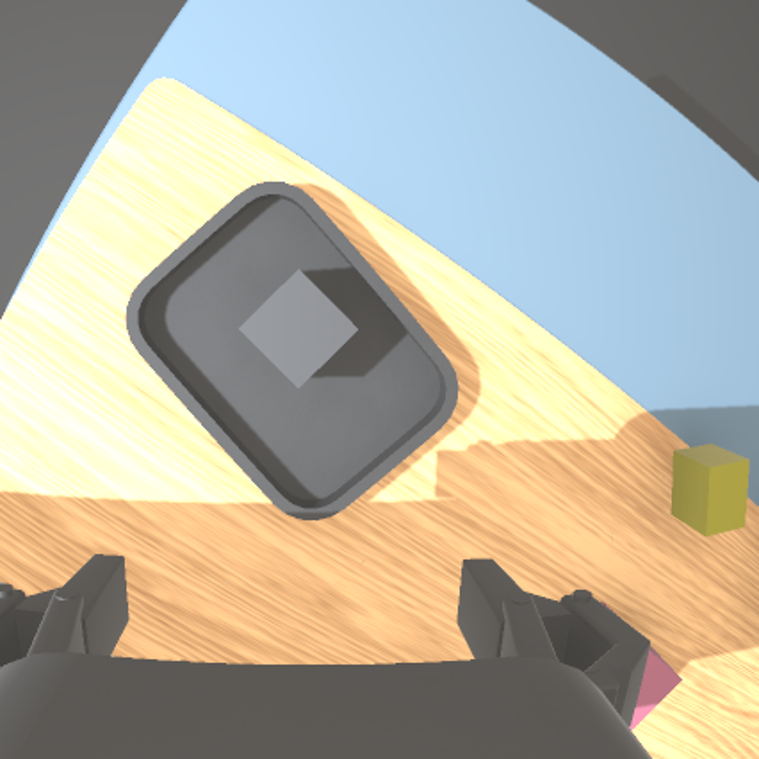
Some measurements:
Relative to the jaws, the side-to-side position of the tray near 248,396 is 19 mm left.
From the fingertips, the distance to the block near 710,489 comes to 210 mm.
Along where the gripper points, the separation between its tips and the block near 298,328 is 90 mm.
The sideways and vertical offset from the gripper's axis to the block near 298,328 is 2 mm right and 65 mm up.
